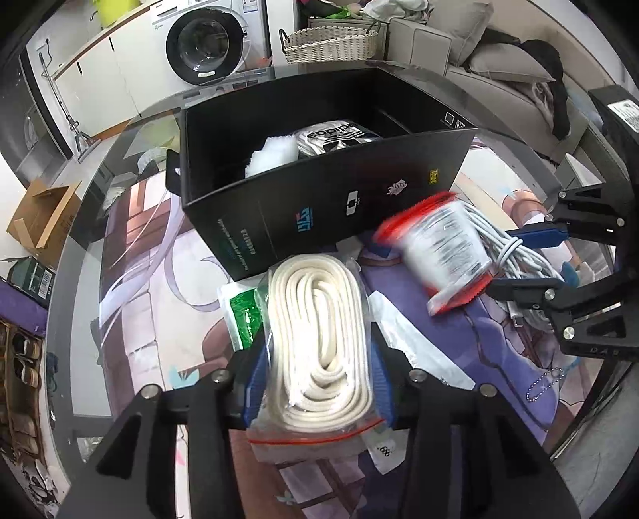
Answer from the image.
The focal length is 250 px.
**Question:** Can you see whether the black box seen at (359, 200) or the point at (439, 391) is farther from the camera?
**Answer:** The black box seen at (359, 200) is further away.

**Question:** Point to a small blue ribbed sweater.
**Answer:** There isn't a small blue ribbed sweater in this view.

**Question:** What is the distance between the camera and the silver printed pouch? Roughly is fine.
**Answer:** It's about 17 cm away.

